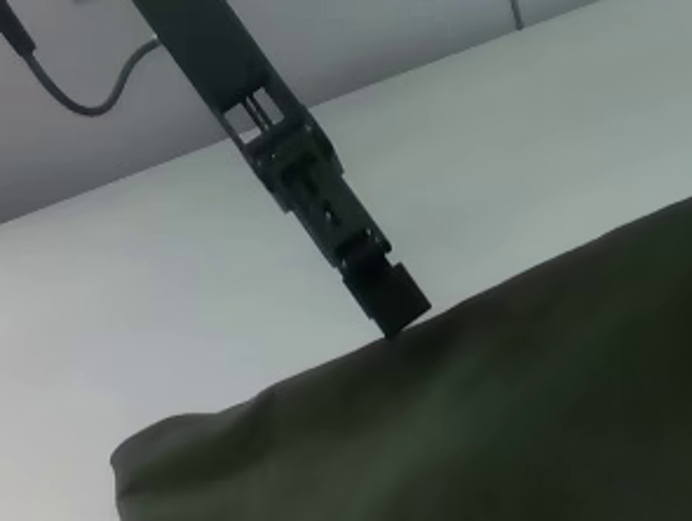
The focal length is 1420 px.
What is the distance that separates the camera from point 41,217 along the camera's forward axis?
0.796 metres

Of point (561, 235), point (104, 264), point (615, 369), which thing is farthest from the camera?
point (104, 264)

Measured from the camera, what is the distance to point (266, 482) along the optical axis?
502mm

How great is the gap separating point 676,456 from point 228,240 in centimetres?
31.9

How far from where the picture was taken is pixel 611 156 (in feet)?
2.137

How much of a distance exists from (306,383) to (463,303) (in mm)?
68

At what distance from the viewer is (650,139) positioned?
65.3 cm

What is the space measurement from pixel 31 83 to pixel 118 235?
12.6cm

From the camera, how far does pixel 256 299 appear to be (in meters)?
0.634

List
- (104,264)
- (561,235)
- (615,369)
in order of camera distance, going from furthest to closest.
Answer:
1. (104,264)
2. (561,235)
3. (615,369)

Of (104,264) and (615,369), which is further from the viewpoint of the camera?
(104,264)

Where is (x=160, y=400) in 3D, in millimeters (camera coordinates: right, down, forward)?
(-73, 55, 582)

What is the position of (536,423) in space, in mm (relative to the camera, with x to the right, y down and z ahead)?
(62, 53, 463)

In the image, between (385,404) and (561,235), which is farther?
(561,235)

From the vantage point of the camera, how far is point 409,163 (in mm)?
713

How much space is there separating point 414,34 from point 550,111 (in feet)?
0.495

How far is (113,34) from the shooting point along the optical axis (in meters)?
0.810

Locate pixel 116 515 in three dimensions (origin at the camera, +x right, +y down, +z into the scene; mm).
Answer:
(-80, 89, 521)

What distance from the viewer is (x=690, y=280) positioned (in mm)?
505

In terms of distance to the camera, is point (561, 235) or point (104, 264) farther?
point (104, 264)

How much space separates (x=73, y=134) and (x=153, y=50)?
0.217 ft

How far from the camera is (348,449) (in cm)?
49.8

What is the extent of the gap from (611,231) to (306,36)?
1.047ft
